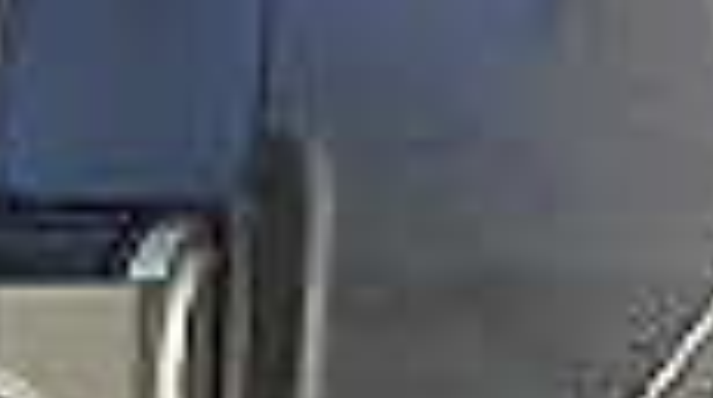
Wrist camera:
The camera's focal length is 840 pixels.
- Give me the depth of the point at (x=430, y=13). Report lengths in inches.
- 17.0 in
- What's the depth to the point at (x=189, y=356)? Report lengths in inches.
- 13.1 in
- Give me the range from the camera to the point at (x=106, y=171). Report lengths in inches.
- 17.9 in
